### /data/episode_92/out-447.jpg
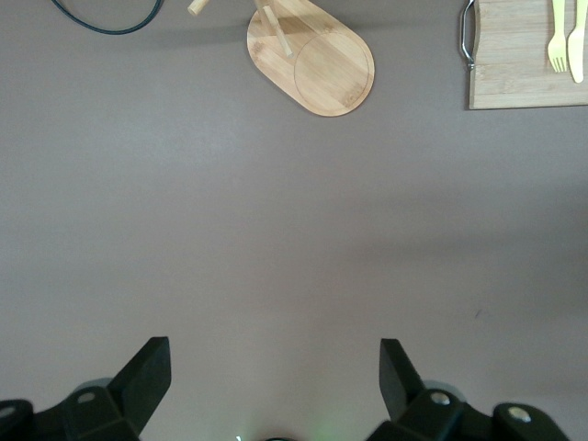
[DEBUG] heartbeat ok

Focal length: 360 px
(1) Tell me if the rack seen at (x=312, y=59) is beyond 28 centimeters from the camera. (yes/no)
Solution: Yes
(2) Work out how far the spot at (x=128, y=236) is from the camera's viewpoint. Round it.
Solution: 63 centimeters
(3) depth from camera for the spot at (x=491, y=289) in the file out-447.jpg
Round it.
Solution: 63 centimeters
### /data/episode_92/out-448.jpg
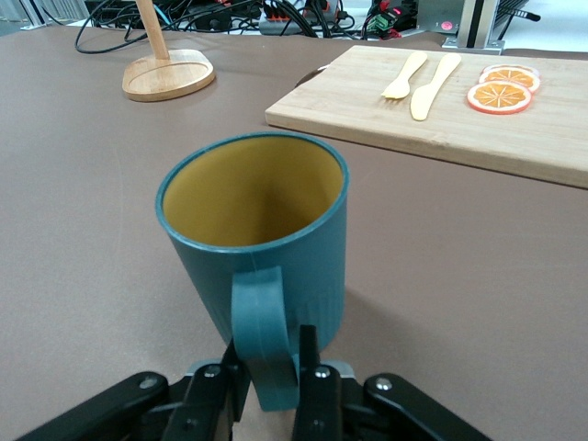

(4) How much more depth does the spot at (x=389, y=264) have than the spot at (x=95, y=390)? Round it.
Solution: 4 centimeters
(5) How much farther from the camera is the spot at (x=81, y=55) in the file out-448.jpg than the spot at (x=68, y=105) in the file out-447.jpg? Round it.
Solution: 14 centimeters
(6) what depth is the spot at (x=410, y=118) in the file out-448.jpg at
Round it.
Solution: 35 centimeters
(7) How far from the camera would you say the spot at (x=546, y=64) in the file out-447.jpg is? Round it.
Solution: 55 centimeters
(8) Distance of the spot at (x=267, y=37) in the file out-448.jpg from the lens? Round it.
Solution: 69 centimeters
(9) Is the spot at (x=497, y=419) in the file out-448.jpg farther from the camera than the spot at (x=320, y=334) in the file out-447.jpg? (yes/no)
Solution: No
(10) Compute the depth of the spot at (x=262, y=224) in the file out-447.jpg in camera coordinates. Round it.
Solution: 62 centimeters
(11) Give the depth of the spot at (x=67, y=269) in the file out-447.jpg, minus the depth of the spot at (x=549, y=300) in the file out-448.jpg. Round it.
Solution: 44 centimeters
